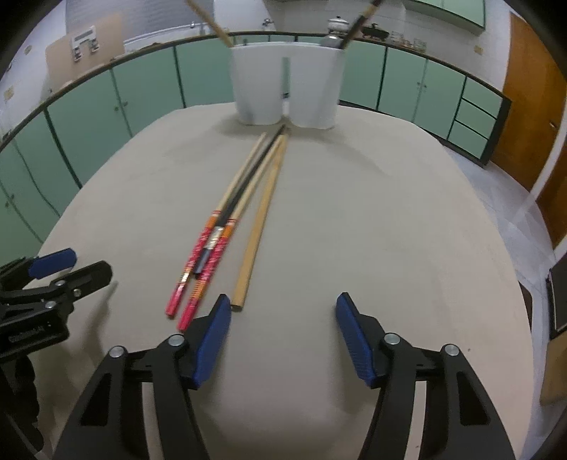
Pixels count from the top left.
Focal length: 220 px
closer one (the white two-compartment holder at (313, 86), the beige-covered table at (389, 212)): beige-covered table
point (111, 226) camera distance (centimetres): 16.4
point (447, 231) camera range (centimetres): 15.5
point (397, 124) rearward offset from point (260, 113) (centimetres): 4.9
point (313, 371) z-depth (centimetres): 9.8
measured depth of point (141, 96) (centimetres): 88.2
